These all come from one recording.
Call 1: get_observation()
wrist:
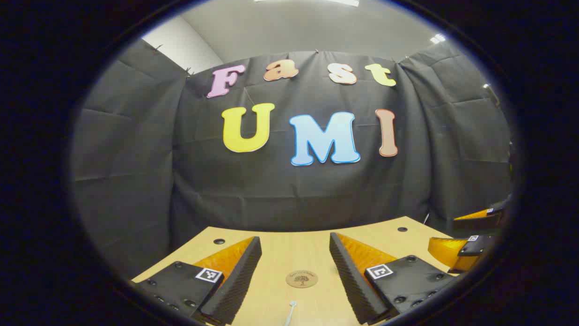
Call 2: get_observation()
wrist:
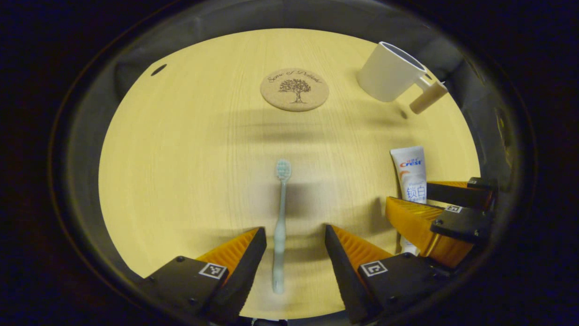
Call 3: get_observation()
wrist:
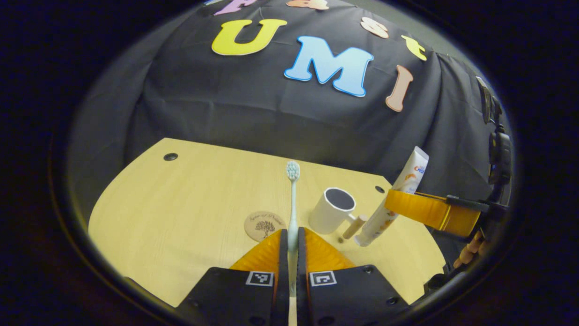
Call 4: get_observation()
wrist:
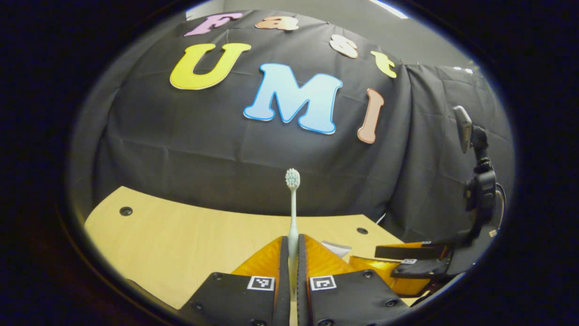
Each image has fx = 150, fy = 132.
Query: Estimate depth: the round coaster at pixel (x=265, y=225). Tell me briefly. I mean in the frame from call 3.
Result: Depth: 34 centimetres.
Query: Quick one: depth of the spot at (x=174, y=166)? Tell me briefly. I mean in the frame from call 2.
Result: Depth: 14 centimetres.
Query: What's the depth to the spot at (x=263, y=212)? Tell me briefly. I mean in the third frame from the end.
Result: The camera is 14 centimetres from the spot at (x=263, y=212).
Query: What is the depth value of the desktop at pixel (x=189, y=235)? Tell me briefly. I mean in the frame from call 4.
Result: I'd say 33 centimetres.
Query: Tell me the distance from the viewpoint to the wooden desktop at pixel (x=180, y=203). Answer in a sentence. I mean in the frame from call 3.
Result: The camera is 31 centimetres from the wooden desktop at pixel (x=180, y=203).
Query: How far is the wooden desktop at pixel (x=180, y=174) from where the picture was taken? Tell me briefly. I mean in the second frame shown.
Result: Its depth is about 14 centimetres.
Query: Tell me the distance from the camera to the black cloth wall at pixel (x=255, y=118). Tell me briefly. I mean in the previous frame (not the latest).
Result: I'd estimate 70 centimetres.
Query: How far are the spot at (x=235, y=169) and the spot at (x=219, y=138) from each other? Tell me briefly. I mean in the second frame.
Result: Somewhere around 4 centimetres.
